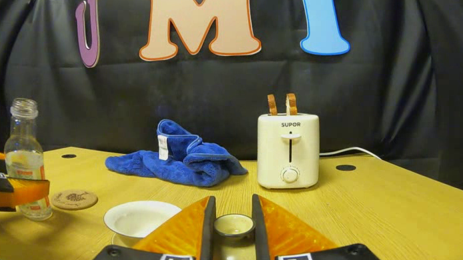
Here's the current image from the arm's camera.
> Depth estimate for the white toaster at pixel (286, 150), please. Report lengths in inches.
15.3 in
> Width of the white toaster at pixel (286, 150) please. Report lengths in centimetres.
12.2 cm
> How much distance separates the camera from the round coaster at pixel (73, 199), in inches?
10.7 in
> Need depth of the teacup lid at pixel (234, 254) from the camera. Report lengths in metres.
0.089 m
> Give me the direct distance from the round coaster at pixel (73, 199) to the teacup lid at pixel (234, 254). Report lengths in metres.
0.357 m
